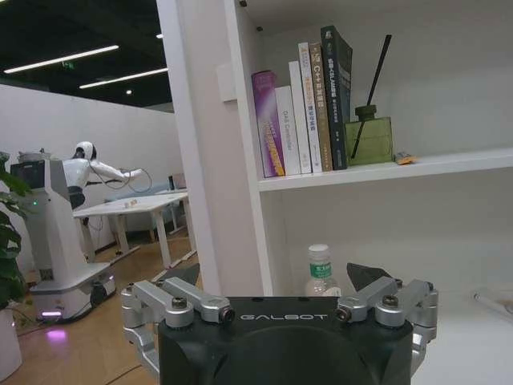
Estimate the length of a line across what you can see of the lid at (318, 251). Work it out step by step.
Physical span ~ 3.8 cm
Edge pixels: (309, 251), (329, 251)
Span in the image = 329 - 309 = 20 px
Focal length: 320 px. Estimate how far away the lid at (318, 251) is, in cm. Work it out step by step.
Depth = focal length * physical span / span in the image = 320 * 3.8 / 20 = 60.8 cm
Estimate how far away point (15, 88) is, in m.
3.472
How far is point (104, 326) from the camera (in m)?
2.348
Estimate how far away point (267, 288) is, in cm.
61.1
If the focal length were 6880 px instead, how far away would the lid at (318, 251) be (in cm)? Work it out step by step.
Depth = focal length * physical span / span in the image = 6880 * 3.8 / 20 = 1307.2 cm
